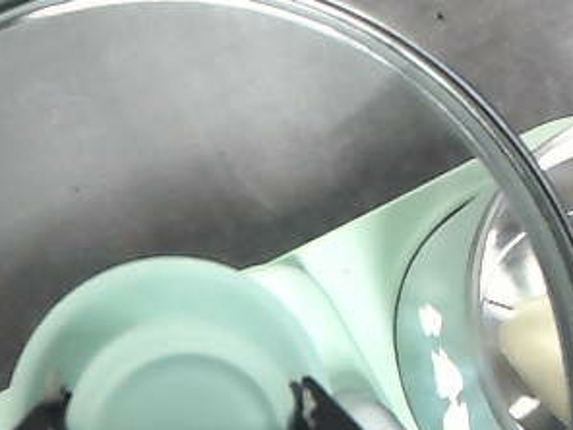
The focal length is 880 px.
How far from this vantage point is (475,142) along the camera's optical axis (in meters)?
0.162

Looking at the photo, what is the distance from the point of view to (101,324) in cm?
12.1

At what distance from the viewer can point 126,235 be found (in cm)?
43.9

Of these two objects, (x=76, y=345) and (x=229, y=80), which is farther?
(x=229, y=80)

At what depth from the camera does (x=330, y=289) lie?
38.9 centimetres

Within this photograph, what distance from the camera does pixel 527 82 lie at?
1.639 ft

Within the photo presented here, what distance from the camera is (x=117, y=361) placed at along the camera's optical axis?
0.109m

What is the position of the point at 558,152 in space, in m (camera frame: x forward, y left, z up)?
(0.331, -0.097, 0.023)

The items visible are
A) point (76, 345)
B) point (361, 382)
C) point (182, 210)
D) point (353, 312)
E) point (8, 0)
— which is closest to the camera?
point (76, 345)

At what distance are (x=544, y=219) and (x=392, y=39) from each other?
1.62 inches

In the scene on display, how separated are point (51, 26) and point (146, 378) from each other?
2.91 inches

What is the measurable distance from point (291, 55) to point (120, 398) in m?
0.392

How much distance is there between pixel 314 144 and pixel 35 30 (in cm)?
32.4

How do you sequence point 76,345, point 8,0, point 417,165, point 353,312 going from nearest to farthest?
1. point 76,345
2. point 8,0
3. point 353,312
4. point 417,165

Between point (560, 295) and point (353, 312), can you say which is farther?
point (353, 312)

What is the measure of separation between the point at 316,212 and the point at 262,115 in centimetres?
6.0

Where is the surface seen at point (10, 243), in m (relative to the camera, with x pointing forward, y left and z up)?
(0.428, 0.138, -0.014)

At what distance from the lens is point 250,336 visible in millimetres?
118

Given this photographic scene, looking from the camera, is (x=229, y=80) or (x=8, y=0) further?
(x=229, y=80)

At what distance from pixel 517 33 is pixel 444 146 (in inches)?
3.19

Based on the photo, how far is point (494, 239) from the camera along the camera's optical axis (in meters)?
0.338

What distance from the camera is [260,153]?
463mm

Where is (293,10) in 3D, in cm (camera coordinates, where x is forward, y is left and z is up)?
(15.8, -0.1, 3.7)
